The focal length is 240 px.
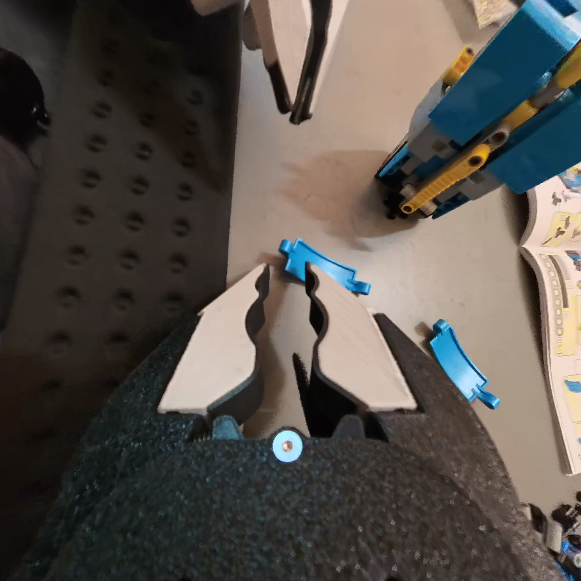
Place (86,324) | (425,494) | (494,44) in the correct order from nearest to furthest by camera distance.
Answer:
1. (425,494)
2. (494,44)
3. (86,324)

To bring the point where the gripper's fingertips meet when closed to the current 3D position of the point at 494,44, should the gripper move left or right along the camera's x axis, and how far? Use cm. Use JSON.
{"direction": "right", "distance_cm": 7.9}

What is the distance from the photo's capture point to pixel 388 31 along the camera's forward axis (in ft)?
0.749

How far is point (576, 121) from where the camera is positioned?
9.8cm

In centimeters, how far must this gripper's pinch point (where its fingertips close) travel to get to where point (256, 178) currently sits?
7.3

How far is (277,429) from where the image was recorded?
149 millimetres

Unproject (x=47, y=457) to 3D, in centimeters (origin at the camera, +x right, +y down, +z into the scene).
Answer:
(-10.7, 7.4, 10.8)

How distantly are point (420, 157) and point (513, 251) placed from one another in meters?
0.148

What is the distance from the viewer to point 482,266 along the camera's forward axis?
208 millimetres

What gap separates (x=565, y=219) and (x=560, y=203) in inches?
0.59

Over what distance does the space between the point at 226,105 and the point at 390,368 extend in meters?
0.183

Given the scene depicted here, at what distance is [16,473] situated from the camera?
105mm

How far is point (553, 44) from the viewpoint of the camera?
88mm

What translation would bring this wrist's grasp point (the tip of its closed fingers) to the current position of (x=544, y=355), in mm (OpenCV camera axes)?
(212, 69, 51)

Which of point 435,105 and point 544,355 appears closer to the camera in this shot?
point 435,105

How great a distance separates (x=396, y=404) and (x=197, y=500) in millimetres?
49

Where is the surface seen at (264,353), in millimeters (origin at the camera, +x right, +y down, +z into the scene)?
(-17, 40, 155)

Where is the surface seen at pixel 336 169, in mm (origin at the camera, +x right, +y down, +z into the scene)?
(36, -95, 191)

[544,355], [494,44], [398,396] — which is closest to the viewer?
[398,396]

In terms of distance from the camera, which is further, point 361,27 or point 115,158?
point 361,27

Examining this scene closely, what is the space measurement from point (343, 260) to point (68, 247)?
16.1 cm

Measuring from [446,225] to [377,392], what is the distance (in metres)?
0.196

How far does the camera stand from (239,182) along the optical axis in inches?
6.72

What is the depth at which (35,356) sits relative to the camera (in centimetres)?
11.3

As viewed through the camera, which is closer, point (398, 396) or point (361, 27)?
point (398, 396)

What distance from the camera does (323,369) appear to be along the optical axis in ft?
0.239

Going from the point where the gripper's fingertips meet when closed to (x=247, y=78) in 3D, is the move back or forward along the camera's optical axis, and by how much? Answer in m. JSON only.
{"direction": "forward", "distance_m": 0.033}
